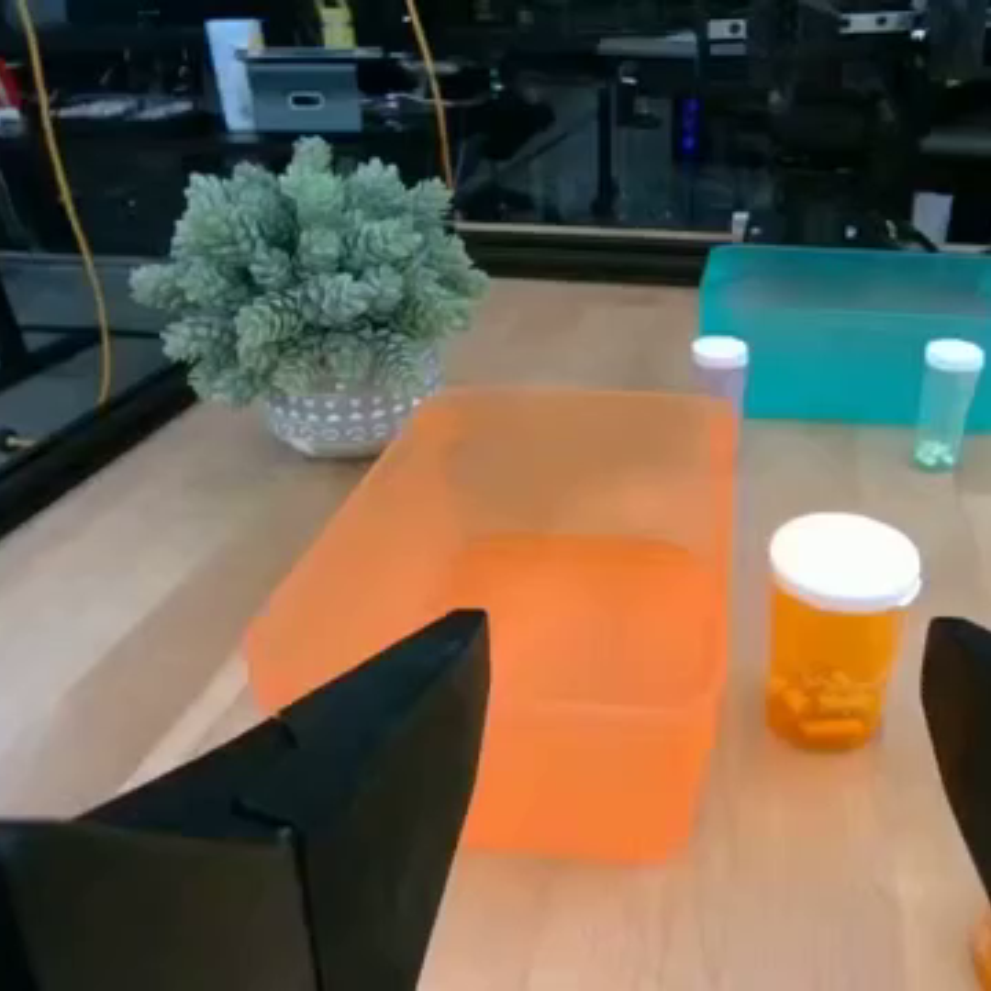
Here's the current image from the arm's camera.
Taking the white cap at (846, 562) as the fixed target, in which direction, right or left, must the orange bin at (540, 507) travel within the frame?
Options: left | right
right
Seen from the camera, does the white cap at (846, 562) appear farther or closer than the orange bin at (540, 507)?
Options: closer | farther
closer
